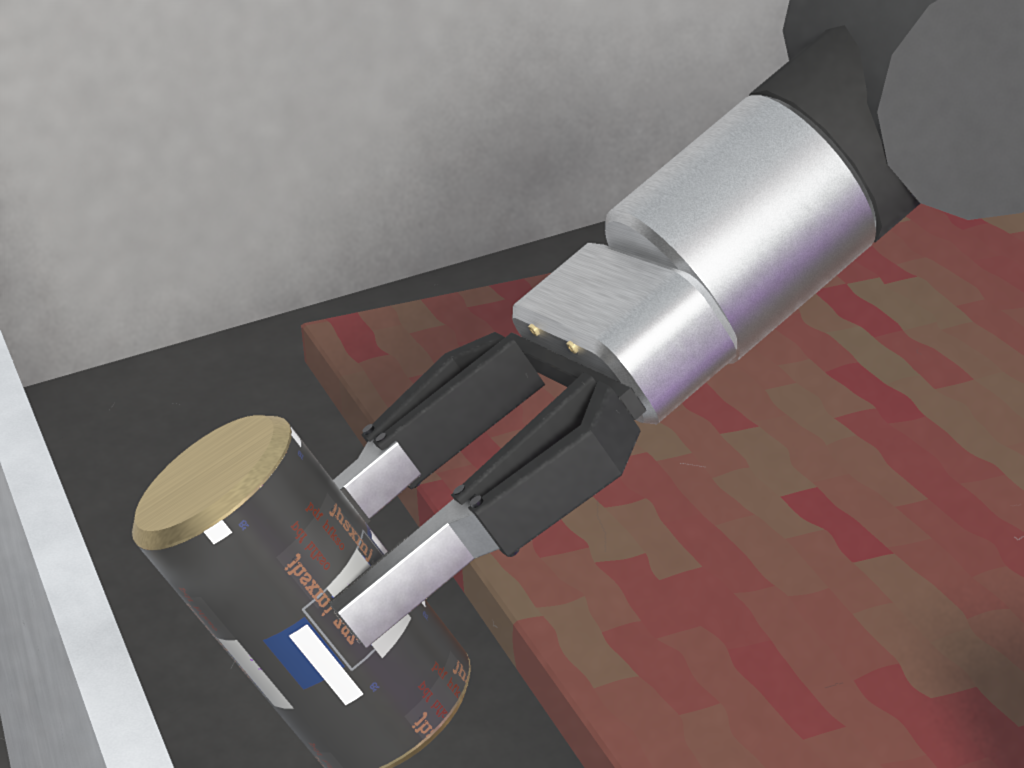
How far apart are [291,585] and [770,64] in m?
3.217

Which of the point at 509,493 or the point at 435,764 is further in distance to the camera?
the point at 435,764

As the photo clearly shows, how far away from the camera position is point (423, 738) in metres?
0.750

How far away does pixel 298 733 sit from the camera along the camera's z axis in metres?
0.759

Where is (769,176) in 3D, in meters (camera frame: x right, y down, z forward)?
(0.092, -0.074, 0.763)

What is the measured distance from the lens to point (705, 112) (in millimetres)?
3789

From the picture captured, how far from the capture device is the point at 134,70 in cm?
319.6

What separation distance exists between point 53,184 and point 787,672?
237.2 centimetres

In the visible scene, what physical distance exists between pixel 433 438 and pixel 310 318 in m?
2.677

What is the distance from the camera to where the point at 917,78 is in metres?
0.760

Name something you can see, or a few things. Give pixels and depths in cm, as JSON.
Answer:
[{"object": "can", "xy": [277, 585], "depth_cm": 71.7}]

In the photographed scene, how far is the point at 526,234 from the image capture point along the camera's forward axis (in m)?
3.682

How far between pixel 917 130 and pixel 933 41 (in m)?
0.033

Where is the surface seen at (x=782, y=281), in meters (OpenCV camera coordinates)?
(0.097, -0.037, 0.768)

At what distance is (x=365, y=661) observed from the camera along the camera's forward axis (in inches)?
28.94

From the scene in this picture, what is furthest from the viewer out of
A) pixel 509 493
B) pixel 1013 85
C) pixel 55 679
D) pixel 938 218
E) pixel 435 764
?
pixel 435 764

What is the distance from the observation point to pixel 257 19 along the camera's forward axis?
10.728 feet

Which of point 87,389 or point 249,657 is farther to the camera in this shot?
point 87,389
